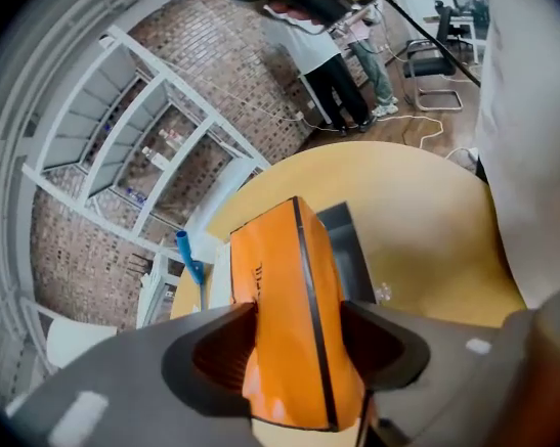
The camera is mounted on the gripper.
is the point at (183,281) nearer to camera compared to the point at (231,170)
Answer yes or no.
yes
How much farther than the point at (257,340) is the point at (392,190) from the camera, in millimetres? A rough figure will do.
approx. 125 mm
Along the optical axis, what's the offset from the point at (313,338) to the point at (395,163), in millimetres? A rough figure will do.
approx. 163 mm
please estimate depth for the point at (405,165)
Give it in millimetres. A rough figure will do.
approx. 220 mm
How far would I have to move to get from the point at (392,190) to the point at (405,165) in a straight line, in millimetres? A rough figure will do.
approx. 64 mm
